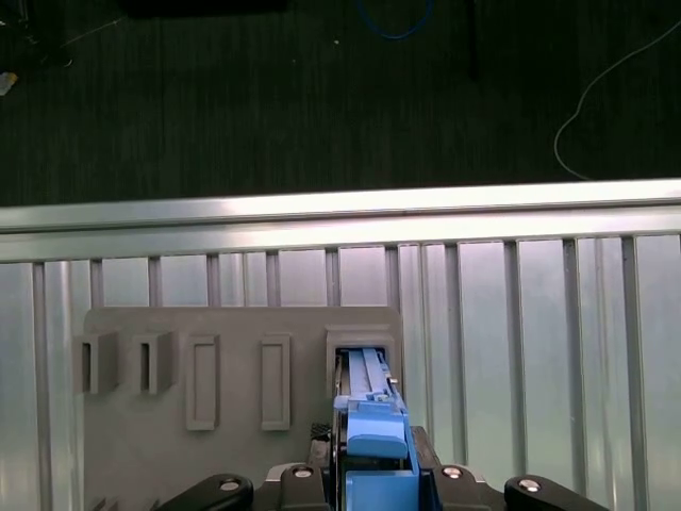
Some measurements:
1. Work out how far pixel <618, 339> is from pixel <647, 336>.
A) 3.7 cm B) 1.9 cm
B) 1.9 cm
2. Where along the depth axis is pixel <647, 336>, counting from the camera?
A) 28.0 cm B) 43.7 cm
A) 28.0 cm
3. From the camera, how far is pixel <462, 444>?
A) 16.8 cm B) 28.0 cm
B) 28.0 cm
